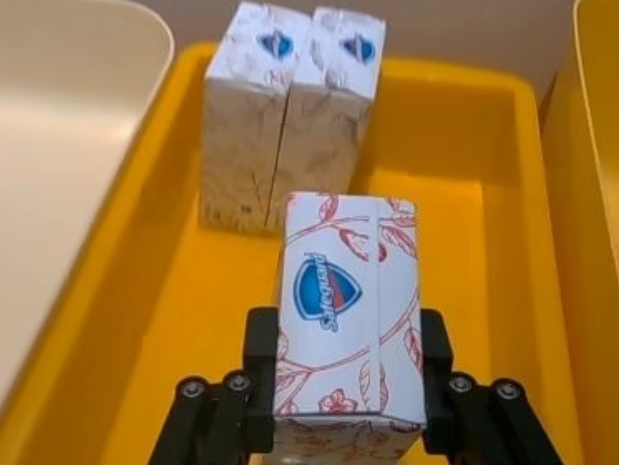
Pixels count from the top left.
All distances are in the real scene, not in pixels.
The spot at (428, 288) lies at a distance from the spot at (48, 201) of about 211 mm.
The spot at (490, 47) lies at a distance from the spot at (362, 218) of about 214 mm.
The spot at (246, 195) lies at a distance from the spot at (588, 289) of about 163 mm.
